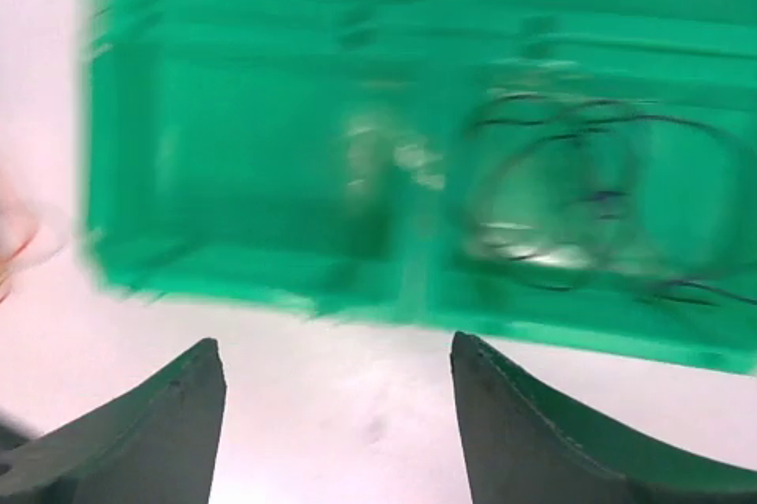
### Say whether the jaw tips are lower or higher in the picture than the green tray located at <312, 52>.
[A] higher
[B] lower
[B] lower

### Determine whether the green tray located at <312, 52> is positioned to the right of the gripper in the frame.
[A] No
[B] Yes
[A] No

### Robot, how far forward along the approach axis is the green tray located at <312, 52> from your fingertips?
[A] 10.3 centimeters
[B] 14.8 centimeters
[B] 14.8 centimeters

